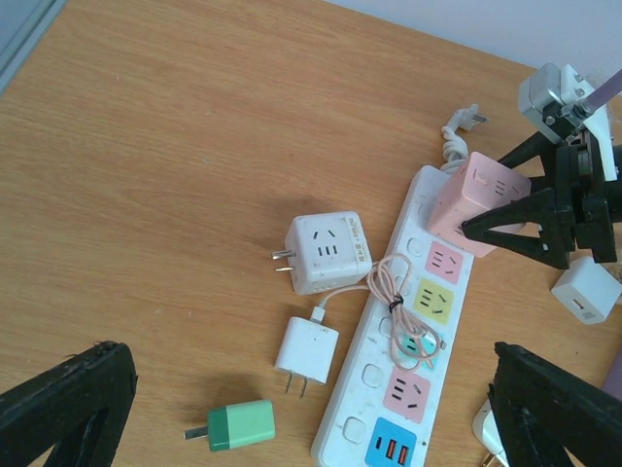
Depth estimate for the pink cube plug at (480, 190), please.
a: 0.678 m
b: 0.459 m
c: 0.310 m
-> c
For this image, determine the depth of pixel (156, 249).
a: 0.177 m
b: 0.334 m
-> b
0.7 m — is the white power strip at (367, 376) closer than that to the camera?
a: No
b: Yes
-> b
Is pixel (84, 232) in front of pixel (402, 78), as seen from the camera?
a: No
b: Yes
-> b
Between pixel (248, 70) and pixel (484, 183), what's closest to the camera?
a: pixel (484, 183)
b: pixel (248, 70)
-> a
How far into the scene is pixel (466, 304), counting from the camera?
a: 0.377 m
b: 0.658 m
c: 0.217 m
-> a
